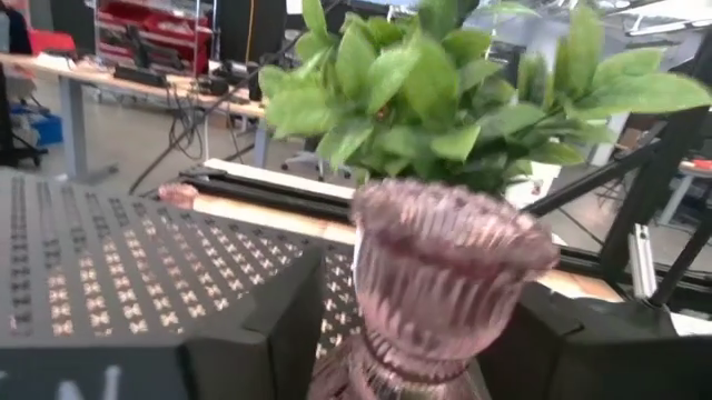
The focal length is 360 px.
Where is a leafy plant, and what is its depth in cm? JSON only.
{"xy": [453, 131], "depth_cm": 10.7}
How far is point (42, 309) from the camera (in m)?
0.139
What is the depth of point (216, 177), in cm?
64.7
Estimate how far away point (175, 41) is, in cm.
423.5
